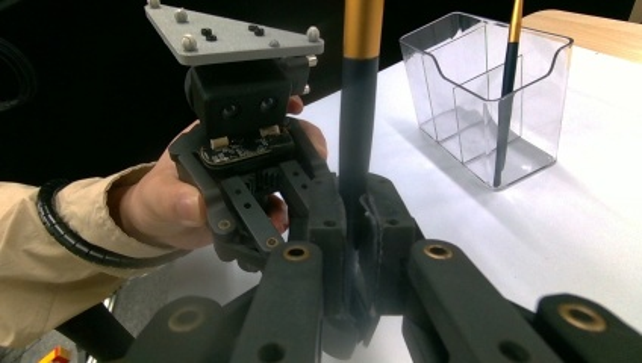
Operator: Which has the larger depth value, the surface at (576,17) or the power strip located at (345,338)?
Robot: I can't answer that: there isn't a power strip in the photo.
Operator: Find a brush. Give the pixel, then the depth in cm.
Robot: (356,114), 8.2 cm
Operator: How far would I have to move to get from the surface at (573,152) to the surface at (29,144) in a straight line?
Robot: 92.4 cm
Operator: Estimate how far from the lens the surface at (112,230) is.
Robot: 21.3 cm
